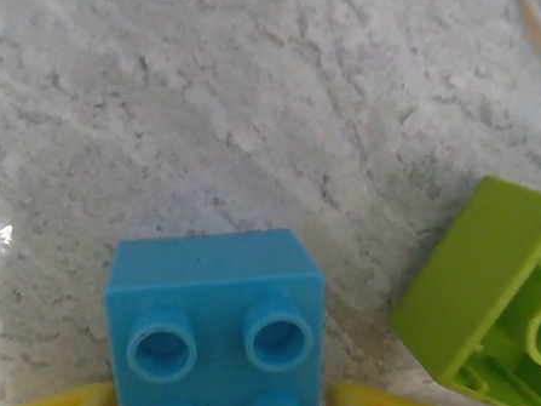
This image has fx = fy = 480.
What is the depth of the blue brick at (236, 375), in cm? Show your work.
True size ≈ 3.0 cm
Endpoints: (115, 375), (318, 375)
Size in the image = 318 - 115 = 203 px
Depth = focal length · true size / size in the image = 480 · 3.0 / 203 = 7.1 cm
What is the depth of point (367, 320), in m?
0.09
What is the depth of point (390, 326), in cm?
9.4
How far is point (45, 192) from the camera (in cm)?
7.9
